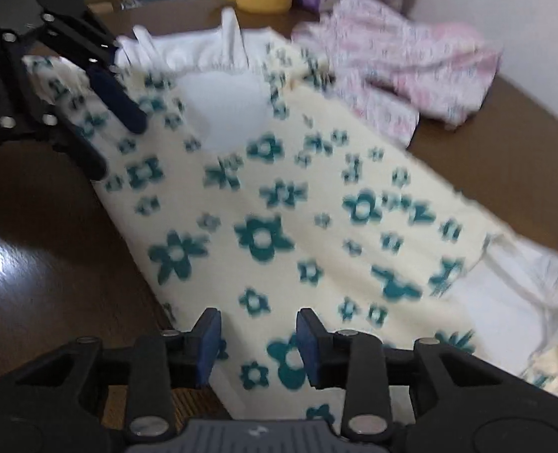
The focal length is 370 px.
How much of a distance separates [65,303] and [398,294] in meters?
0.187

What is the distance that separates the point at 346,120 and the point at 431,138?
0.329 feet

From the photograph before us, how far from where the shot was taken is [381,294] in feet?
0.650

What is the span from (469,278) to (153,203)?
0.206 metres

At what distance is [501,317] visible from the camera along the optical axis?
209 mm

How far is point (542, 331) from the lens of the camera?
0.203 m

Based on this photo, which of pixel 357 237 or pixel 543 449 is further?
pixel 357 237

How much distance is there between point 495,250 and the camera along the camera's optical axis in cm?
22.7

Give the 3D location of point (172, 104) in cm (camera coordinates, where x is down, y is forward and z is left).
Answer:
(-9.7, 27.7, 8.3)

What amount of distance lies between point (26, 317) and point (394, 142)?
1.008ft

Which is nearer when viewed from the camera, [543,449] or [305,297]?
[543,449]

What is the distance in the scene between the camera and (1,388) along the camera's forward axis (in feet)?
0.178

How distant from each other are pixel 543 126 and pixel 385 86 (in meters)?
0.285

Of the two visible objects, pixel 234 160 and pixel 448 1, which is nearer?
pixel 234 160

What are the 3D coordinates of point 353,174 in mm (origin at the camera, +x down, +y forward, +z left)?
(-39, 273, -56)

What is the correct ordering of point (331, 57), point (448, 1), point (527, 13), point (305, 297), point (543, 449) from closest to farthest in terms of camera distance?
point (543, 449) → point (305, 297) → point (331, 57) → point (527, 13) → point (448, 1)

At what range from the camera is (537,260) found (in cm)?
21.6

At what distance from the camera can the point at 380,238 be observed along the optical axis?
0.240 meters

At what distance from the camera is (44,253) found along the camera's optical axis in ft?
0.669

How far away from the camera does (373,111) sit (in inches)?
12.66

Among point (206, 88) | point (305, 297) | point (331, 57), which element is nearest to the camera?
point (305, 297)

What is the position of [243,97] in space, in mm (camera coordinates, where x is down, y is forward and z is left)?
(-120, 335, 33)

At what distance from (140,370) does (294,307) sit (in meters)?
0.122
